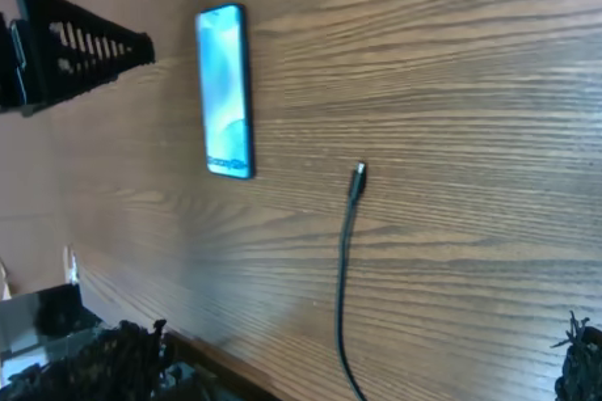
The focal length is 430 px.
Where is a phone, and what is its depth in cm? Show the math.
Location: (220, 21)
Edge pixels: (220, 7), (231, 176)
Apparent size = sqrt((231 - 220)^2 + (176 - 7)^2) = 169 px
Real size ≈ 15.8 cm
Depth = focal length * real size / apparent size = 430 * 15.8 / 169 = 40.2 cm
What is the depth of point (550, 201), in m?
0.233
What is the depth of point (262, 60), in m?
0.374
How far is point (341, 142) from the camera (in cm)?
32.8
